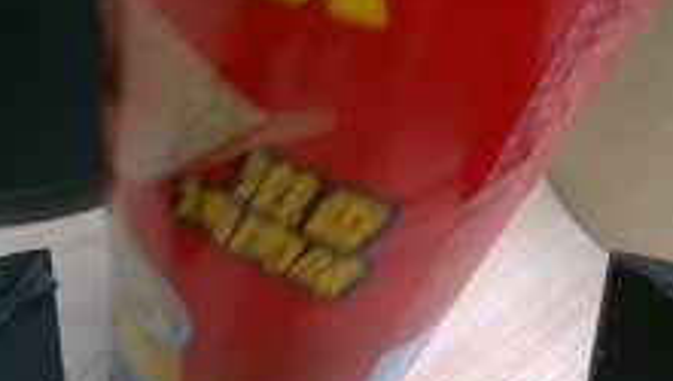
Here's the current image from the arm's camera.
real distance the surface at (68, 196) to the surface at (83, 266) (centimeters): 2.2
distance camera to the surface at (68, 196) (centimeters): 19.3
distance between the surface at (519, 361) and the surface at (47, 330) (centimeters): 15.5
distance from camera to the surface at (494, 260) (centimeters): 22.8
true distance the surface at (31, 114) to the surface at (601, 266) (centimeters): 19.8
